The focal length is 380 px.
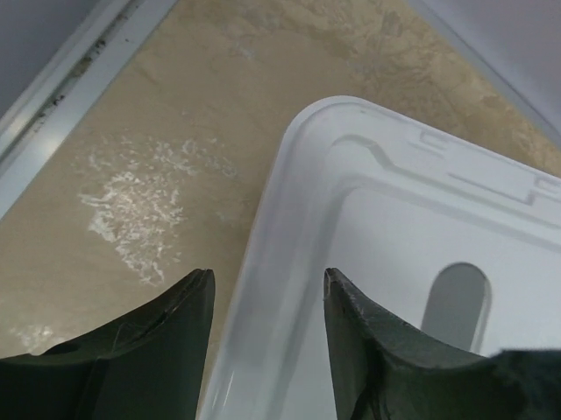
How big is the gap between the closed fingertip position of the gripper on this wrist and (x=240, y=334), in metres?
0.037

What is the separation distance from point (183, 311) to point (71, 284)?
0.770ft

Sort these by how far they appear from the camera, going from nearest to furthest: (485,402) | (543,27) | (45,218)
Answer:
(485,402) < (45,218) < (543,27)

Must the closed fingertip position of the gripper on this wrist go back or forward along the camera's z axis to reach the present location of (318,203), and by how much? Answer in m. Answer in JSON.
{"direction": "forward", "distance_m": 0.022}

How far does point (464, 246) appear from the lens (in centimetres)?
18.5

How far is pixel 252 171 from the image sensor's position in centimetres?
31.8

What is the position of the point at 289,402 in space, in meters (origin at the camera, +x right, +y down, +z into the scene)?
(0.004, 0.086, 0.166)

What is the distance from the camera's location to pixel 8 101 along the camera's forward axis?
29.3cm

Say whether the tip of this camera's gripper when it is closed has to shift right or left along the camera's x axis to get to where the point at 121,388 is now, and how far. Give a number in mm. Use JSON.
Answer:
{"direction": "left", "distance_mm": 22}

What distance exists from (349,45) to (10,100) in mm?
280

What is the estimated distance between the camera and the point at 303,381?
6.57 inches

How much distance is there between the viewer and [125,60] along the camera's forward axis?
301mm

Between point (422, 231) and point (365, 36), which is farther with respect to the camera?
point (365, 36)

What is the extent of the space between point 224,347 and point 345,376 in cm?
8.6

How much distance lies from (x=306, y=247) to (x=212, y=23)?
0.758 feet

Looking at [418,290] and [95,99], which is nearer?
[418,290]

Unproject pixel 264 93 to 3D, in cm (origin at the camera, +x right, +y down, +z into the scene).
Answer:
(-1.4, -9.9, 31.9)

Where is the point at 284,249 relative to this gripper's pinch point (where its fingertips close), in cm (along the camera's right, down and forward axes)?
(0.7, -0.9, 2.0)

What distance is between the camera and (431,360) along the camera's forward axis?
0.063 metres

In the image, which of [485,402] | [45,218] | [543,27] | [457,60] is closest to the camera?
[485,402]

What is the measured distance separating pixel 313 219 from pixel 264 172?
0.515 ft

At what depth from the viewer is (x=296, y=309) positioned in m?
0.167

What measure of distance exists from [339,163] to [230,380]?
109mm

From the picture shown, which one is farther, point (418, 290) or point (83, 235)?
point (83, 235)

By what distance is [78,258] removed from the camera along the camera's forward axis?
29.2 centimetres

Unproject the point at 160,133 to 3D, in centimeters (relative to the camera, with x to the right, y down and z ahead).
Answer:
(-9.6, -6.1, 30.3)

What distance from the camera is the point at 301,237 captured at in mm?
169
